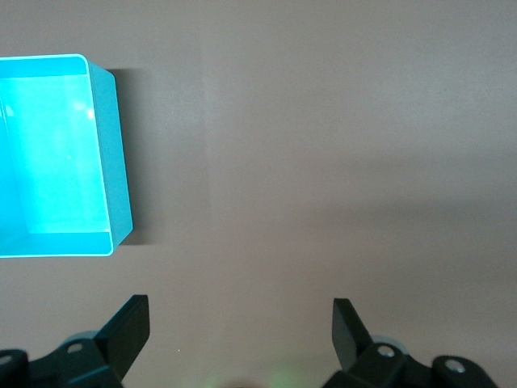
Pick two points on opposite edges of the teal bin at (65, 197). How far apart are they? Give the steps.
Actual size ≈ 33.0 cm
Opposite edges: (62, 55), (66, 255)
Size in pixels = sqrt((66 - 62)^2 + (255 - 55)^2) = 200 px
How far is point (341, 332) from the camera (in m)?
0.135
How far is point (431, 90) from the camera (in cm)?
54.8
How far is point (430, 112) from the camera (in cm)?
55.6
